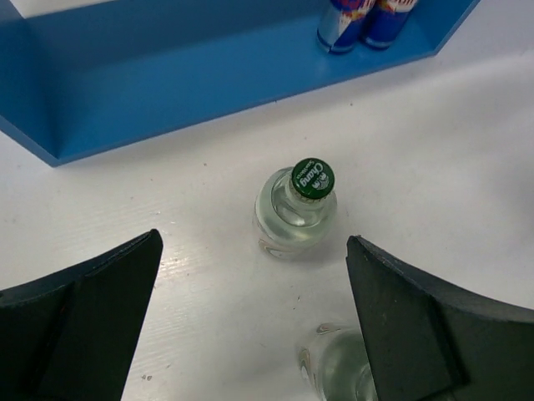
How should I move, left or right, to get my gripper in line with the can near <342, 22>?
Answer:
right
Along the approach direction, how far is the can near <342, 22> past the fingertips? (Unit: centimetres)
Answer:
~31.2 cm
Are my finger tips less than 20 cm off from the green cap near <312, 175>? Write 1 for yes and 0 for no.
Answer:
1
